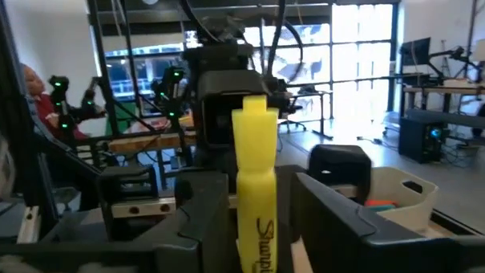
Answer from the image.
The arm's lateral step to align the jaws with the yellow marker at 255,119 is 0.5 cm left.
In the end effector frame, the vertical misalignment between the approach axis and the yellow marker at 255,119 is 2.9 cm up.
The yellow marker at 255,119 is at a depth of 9.8 cm.
